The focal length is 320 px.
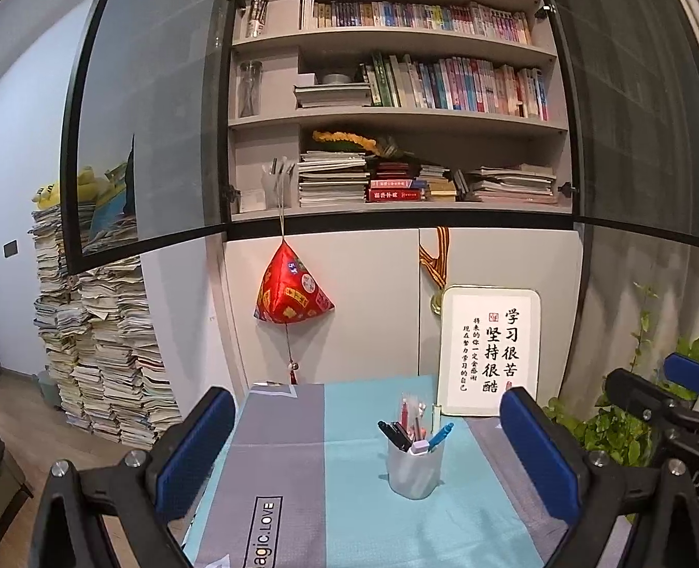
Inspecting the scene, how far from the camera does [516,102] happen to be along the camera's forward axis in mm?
834

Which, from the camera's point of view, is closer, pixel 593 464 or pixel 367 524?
pixel 593 464

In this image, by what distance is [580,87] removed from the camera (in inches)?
25.32

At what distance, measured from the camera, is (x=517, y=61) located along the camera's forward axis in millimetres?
768

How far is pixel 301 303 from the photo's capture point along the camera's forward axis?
28.52 inches

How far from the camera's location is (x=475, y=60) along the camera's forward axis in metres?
0.796

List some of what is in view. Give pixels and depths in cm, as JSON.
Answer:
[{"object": "blue-and-grey tablecloth", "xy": [349, 531], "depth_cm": 31.3}, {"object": "pens", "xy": [414, 430], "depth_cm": 37.8}, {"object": "translucent cup", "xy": [415, 471], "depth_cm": 34.4}]

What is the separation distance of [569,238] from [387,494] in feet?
2.822

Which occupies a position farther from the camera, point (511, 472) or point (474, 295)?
point (474, 295)

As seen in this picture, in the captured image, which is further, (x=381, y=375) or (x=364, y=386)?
(x=381, y=375)

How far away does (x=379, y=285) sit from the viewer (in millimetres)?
833

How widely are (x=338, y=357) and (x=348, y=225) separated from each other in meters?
0.367

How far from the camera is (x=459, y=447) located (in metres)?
0.446

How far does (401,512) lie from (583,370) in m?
0.929

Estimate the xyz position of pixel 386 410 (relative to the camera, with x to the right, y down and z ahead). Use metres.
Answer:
(0.069, 0.240, 0.572)

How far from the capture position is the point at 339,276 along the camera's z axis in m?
0.829

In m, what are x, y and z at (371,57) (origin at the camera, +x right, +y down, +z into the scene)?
(0.056, -0.732, 0.836)

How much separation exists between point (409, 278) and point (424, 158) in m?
0.447
